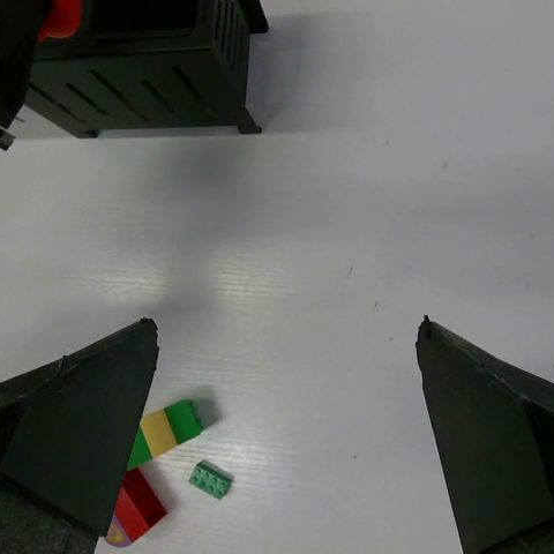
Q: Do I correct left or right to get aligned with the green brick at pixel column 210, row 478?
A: left
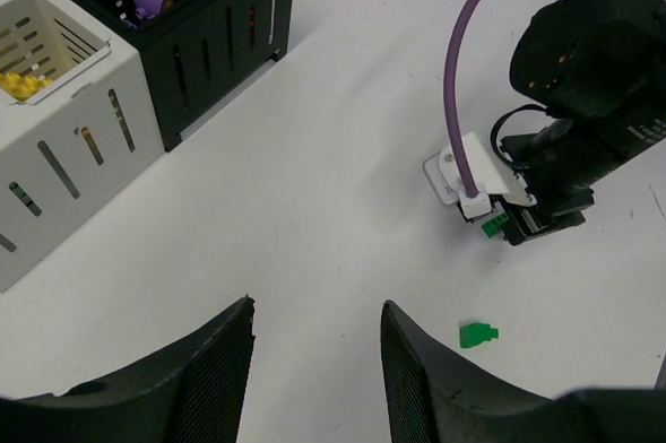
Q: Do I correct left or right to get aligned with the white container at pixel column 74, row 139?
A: left
